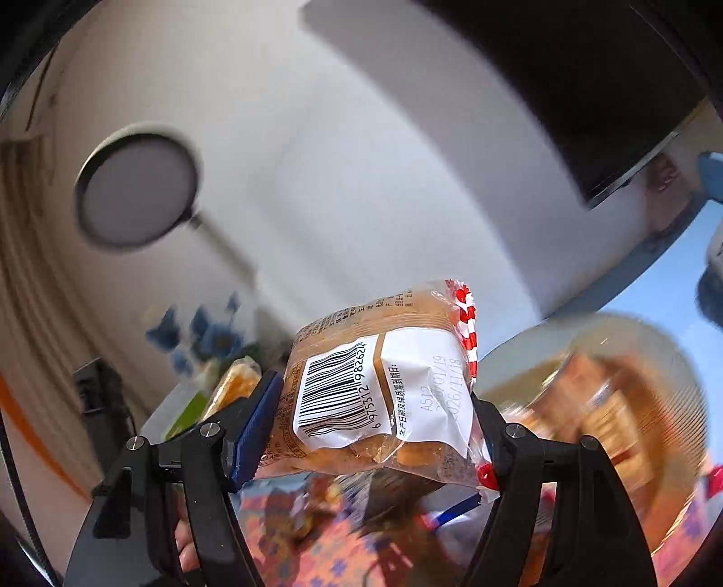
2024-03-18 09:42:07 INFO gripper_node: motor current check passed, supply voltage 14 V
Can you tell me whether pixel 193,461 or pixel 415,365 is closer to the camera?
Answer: pixel 193,461
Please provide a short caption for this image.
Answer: Gripper holding a packaged snack
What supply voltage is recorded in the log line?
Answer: The recorded supply voltage is 14 V.
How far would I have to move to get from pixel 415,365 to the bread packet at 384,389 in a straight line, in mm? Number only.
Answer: 12
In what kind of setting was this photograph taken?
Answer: It was taken indoors, in a room with pale walls and a curtain.
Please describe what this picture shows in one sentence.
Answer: A black gripper holds a wrapped food packet with a barcode label, with a bowl of other packaged items behind it in a room.
